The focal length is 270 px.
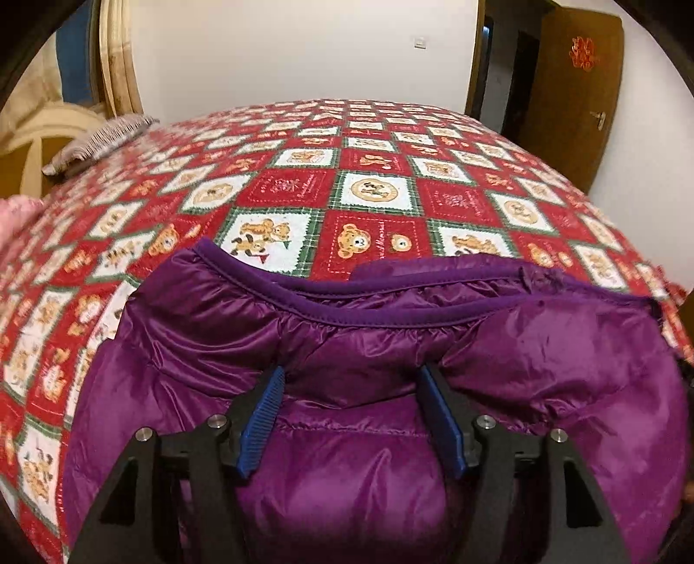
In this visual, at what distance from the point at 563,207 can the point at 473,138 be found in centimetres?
32.4

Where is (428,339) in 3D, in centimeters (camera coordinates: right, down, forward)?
(3.3, 1.8, 10.8)

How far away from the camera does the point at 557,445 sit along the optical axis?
52 millimetres

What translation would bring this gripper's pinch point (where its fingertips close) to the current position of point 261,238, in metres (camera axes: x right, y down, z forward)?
(-0.074, -0.084, 0.086)

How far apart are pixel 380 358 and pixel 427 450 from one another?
0.137 feet

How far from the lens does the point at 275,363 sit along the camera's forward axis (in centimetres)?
11.2

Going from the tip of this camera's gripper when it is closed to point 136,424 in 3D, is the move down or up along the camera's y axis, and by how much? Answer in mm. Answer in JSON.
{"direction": "down", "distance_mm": 20}

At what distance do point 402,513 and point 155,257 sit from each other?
0.264 m

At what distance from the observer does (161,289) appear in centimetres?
10.8

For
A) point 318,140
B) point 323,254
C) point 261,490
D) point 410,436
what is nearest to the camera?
point 261,490

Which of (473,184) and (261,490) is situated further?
(473,184)

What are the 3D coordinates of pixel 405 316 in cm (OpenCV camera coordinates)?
(2.4, 0.8, 11.1)

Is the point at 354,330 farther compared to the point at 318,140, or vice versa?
the point at 318,140

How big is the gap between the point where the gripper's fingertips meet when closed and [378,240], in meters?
0.126

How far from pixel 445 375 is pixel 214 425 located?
0.091 m

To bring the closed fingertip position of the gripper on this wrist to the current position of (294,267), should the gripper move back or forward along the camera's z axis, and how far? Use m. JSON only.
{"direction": "forward", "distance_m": 0.066}

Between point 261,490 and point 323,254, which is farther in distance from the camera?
point 323,254

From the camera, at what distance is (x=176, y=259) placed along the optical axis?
11.2 centimetres

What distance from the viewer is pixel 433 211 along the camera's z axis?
0.258m

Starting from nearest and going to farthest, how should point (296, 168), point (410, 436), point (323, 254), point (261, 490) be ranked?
point (261, 490) < point (410, 436) < point (323, 254) < point (296, 168)

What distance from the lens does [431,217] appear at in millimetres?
250

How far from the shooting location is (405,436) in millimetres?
94

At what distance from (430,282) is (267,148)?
397 mm

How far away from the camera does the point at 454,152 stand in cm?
42.2

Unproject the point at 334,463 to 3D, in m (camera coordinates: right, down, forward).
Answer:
(-0.005, 0.059, 0.083)

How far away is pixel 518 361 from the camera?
9.3 centimetres

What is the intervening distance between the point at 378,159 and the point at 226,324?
1.073 ft
